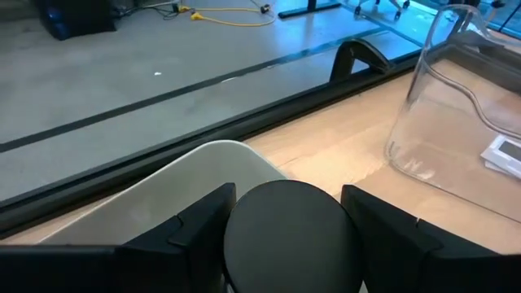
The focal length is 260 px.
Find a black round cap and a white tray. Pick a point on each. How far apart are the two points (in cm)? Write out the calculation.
Black round cap: at (284, 243), depth ≈ 7.7 cm
White tray: at (203, 163), depth ≈ 16.1 cm
Difference in the image plane ≈ 4.7 cm
Depth difference = 16.1 - 7.7 = 8.4 cm
Straight-line distance = √(difference in the image plane² + depth difference²) = √(4.7² + 8.4²) = 9.6 cm
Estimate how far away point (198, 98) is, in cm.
169.5
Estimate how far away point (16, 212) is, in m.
0.20
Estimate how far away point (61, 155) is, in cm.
132.7
